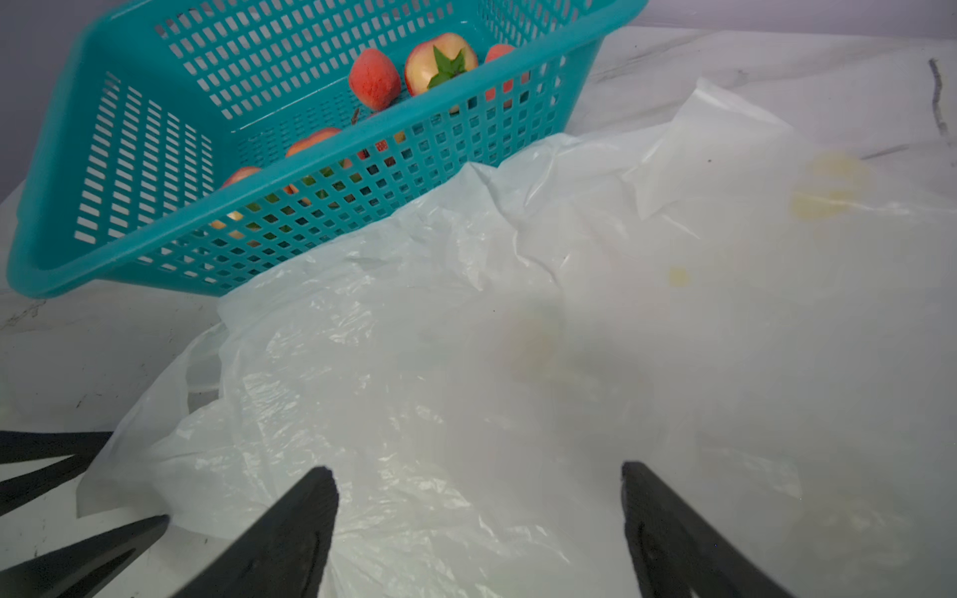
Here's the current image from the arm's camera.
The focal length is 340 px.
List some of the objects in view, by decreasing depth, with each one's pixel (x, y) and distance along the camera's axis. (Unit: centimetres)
- teal plastic basket: [204, 147]; 31.3 cm
- peach fruit: [433, 63]; 26.3 cm
- white plastic bag: [717, 345]; 19.3 cm

